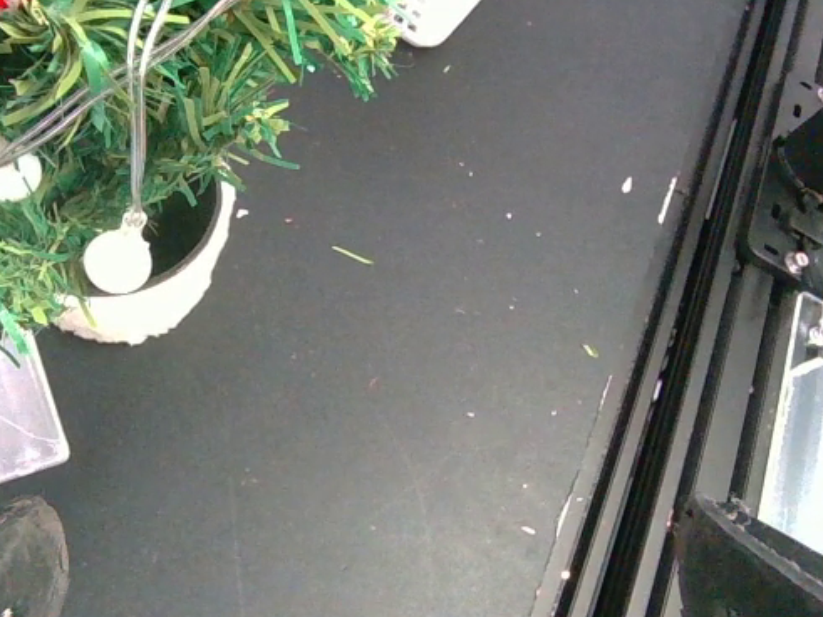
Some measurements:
<question>The ornament at <118, 260> is fixed in place. Closer to the camera or farther from it: which way does the pot at <188, 240> have to go to reach it?</question>
<answer>closer</answer>
<question>Would the robot find the ornament at <118, 260> too wide for its fingers, which open to 1.3 inches?</question>
<answer>Nope</answer>
<question>To be horizontally centred in the wrist-camera photo, does the pot at <188, 240> need to move right or left?</question>
<answer>right</answer>
